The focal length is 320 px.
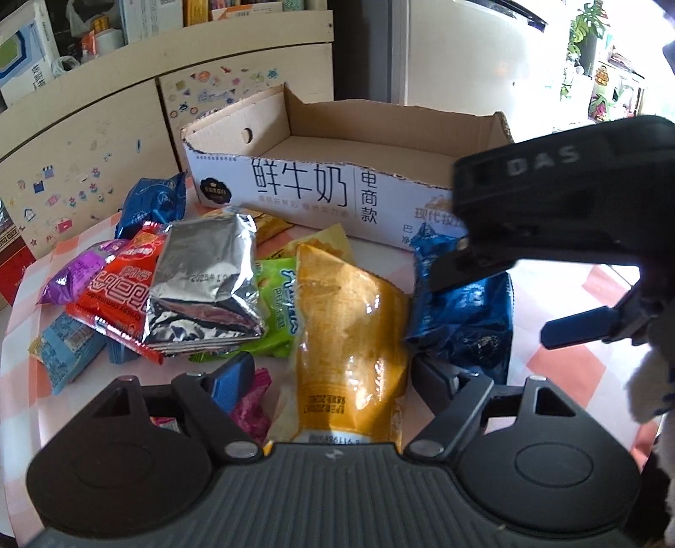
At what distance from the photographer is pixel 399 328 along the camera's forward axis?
0.144m

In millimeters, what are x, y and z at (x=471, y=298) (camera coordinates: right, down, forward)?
(66, 8, 139)

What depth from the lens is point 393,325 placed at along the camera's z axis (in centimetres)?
14.3

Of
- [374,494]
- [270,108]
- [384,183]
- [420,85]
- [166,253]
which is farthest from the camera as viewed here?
[420,85]

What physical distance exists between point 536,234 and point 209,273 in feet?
0.500

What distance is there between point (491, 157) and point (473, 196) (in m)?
0.013

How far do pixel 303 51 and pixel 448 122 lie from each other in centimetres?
24.3

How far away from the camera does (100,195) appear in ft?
1.070

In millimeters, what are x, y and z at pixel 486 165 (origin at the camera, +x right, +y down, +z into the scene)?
(43, -33, 77)

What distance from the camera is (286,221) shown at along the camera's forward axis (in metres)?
0.272

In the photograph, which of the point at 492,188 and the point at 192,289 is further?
the point at 192,289

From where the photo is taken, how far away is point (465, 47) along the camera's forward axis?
0.390 meters

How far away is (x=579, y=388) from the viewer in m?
0.150

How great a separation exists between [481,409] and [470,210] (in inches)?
2.24

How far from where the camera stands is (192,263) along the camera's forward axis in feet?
0.536

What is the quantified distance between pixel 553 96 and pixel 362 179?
1.151m

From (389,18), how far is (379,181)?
373mm

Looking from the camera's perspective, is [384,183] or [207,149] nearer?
[384,183]

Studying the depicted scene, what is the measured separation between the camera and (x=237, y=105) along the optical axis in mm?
306

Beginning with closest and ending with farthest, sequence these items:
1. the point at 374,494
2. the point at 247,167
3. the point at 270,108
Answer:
the point at 374,494 < the point at 247,167 < the point at 270,108

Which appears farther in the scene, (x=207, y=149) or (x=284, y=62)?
(x=284, y=62)

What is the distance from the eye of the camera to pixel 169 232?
17.6cm

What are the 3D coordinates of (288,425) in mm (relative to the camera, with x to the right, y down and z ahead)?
(-18, 57, 114)
